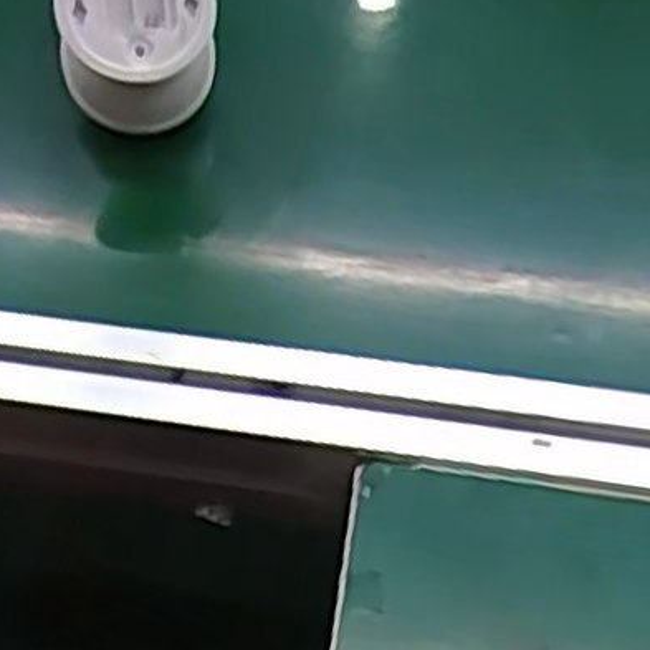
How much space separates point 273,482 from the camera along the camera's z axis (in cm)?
40.1

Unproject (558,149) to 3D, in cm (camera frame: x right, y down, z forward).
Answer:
(17.1, -12.9, 87.4)

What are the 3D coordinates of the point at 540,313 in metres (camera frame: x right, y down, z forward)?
(0.145, -0.008, 0.798)

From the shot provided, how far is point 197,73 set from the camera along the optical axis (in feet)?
1.541

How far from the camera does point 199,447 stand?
397 mm

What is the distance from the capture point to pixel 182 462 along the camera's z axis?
40.7 cm

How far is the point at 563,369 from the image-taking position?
0.816 metres

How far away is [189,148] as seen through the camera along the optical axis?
1.624 ft

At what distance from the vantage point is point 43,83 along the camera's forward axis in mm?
522

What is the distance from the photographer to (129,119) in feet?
1.543

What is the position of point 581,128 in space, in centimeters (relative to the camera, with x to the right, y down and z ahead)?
(18.1, -14.0, 84.3)

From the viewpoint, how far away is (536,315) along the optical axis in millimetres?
809
